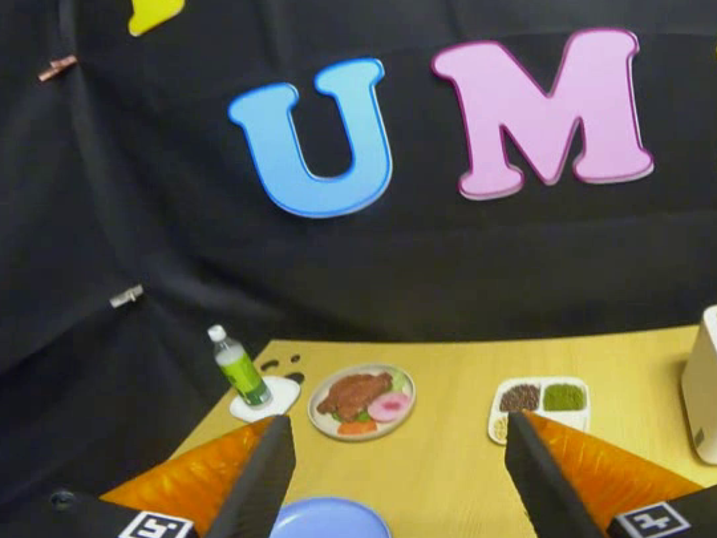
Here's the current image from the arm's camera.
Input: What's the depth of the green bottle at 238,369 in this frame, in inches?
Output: 30.1 in
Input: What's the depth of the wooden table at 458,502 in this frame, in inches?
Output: 19.6 in
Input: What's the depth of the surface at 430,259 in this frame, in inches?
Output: 33.1 in
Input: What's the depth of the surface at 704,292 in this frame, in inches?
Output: 26.6 in
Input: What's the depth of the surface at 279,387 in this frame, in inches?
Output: 34.1 in
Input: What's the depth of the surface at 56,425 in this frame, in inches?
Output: 31.7 in
